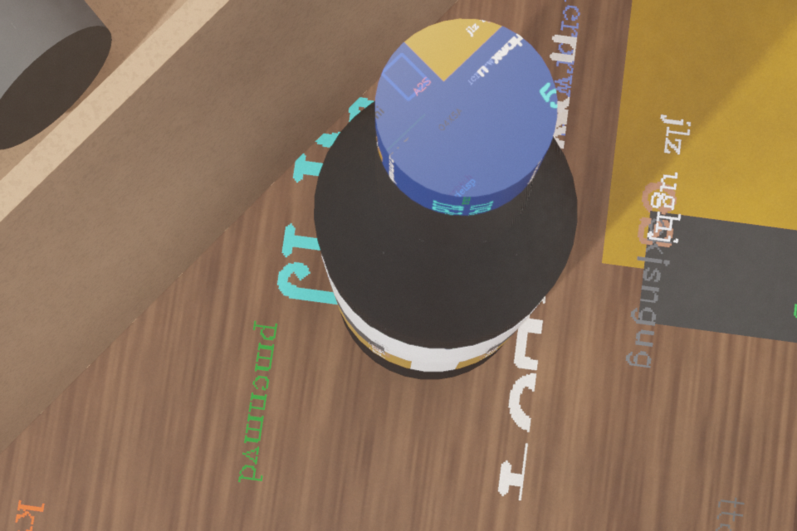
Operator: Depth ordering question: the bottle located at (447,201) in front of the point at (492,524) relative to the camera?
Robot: yes
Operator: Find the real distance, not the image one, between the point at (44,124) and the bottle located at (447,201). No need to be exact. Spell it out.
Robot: twenty-four centimetres
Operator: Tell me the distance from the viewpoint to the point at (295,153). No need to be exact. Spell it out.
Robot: forty-six centimetres
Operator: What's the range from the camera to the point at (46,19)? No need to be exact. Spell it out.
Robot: forty-two centimetres
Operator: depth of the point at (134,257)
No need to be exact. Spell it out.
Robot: forty centimetres
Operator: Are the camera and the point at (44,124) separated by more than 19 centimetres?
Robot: yes
